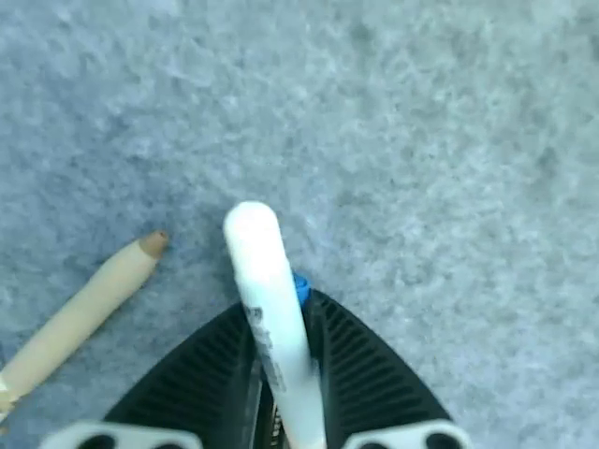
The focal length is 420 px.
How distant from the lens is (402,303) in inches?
4.79

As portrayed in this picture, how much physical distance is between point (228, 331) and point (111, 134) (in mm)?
57

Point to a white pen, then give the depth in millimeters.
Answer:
(263, 282), 98 millimeters

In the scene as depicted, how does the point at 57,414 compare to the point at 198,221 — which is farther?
the point at 57,414

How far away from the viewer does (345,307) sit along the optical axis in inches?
4.80

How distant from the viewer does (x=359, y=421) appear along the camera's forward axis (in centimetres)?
8.1

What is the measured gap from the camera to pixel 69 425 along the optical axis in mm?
138

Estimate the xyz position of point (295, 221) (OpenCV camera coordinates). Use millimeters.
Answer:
(-4, -1, 113)

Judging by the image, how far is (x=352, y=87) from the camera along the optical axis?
0.331ft

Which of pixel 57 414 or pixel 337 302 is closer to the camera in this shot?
pixel 337 302

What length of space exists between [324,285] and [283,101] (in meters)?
0.05

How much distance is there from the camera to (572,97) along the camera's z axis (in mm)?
102

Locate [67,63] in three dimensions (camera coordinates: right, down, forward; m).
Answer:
(-0.057, -0.038, 0.099)

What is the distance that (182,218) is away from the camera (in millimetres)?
112

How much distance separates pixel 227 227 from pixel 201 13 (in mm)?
49

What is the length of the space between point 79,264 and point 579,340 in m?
0.15

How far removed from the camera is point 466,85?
10.1cm
